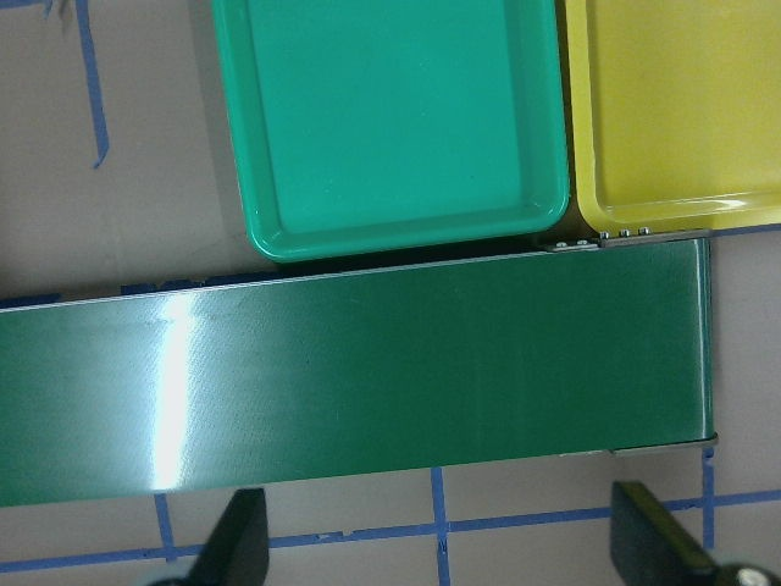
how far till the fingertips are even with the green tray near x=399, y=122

0.313 metres

